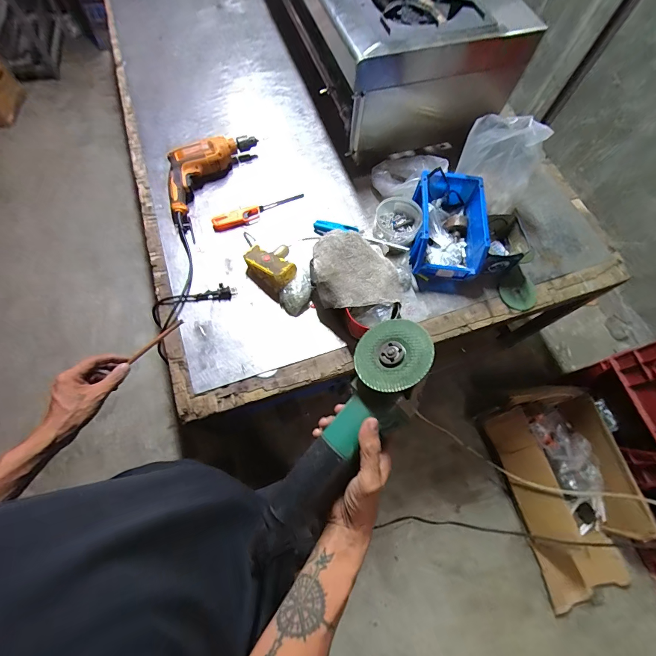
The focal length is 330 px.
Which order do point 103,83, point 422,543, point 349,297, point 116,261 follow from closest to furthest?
point 349,297 → point 422,543 → point 116,261 → point 103,83

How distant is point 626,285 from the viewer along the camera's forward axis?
5.036 feet

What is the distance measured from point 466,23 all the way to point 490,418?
123.2cm

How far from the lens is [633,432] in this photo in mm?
1362

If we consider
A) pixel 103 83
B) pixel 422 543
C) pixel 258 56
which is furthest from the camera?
pixel 103 83

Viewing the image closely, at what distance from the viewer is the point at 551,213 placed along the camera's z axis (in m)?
0.92

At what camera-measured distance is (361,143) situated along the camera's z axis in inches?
35.76

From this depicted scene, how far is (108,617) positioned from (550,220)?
112.8 centimetres

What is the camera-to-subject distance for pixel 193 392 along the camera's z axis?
2.306 ft

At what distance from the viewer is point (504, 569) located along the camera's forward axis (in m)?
1.22

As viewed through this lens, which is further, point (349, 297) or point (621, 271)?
point (621, 271)

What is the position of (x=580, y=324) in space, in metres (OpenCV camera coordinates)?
(1.247, -0.018, 1.646)

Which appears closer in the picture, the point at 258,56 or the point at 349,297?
the point at 349,297

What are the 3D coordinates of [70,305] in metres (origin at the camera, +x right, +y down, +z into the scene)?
(-1.148, -0.102, 1.487)

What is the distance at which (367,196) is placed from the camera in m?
0.92

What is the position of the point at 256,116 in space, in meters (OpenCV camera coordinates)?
(-0.209, -0.620, 0.978)

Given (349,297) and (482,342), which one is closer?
(349,297)

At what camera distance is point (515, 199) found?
2.984 ft

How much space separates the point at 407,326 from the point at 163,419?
1.28 meters

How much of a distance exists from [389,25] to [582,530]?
174.2cm

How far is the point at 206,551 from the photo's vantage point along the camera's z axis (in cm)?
37.1

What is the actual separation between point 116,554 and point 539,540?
145.1 cm

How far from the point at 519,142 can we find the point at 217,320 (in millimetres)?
804
